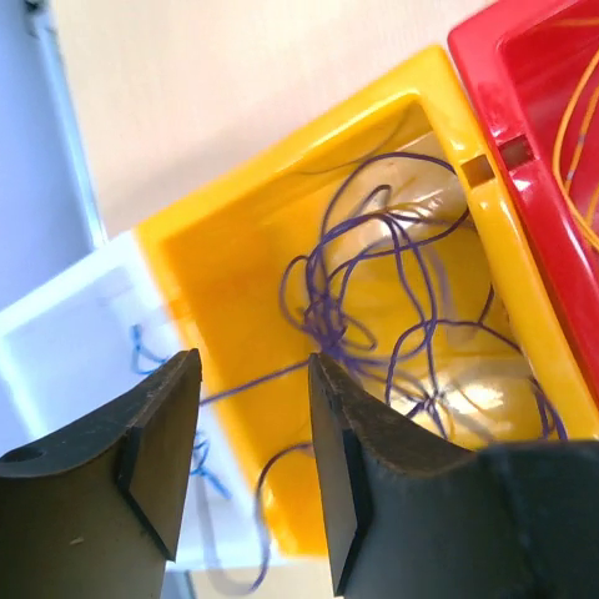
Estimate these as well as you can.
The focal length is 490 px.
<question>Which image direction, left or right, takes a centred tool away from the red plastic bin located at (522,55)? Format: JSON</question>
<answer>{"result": "left"}</answer>
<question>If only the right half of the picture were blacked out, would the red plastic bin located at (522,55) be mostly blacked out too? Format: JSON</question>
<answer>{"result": "yes"}</answer>
